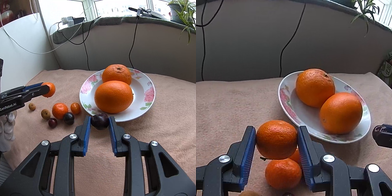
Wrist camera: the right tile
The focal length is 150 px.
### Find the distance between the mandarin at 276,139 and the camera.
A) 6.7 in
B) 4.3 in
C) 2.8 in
B)

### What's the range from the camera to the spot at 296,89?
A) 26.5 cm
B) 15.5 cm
A)

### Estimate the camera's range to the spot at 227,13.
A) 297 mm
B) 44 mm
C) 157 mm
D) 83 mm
A)

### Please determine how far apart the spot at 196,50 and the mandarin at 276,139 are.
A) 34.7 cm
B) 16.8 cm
A)

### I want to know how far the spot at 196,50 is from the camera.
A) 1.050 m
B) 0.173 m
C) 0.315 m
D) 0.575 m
C)

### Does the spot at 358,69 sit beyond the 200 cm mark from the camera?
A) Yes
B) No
B)

